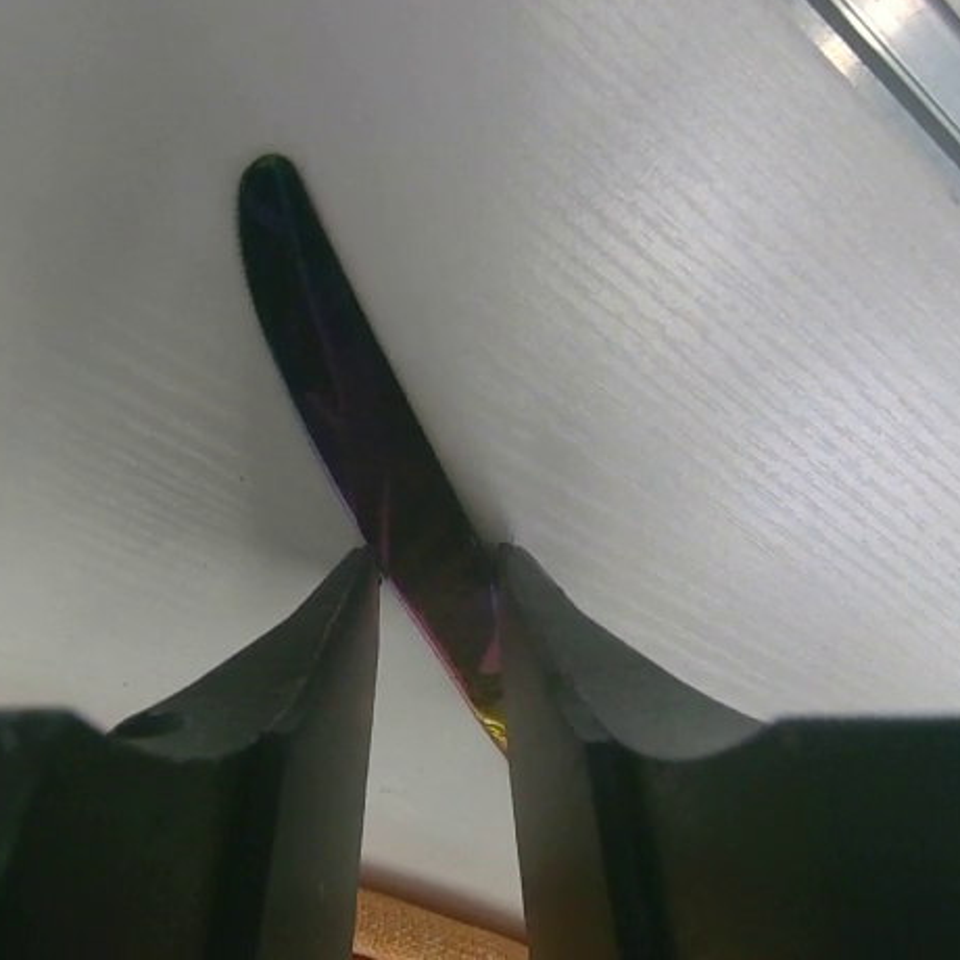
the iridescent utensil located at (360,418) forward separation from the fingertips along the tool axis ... 0.3 inches
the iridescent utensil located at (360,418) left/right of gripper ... left
